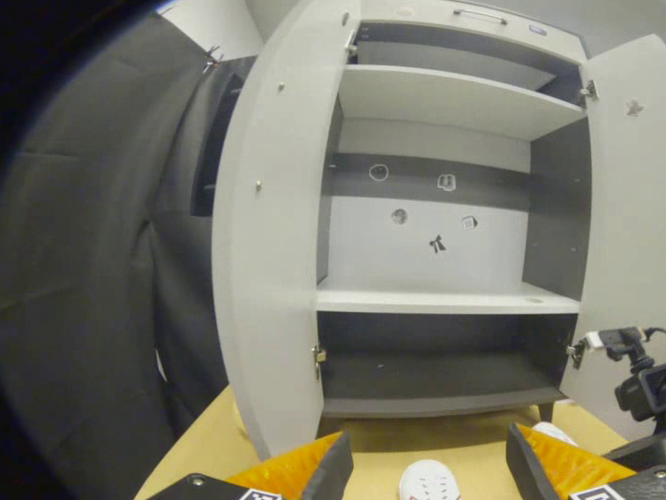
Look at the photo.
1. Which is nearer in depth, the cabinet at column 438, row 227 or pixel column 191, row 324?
Looks like the cabinet at column 438, row 227.
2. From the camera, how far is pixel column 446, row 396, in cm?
42.0 cm.
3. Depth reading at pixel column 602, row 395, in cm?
Somewhere near 25.7 cm.
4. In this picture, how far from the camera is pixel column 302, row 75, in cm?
Looks like 26.1 cm.
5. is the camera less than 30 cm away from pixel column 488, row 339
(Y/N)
N.
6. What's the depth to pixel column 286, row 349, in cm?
Looks like 29.7 cm.
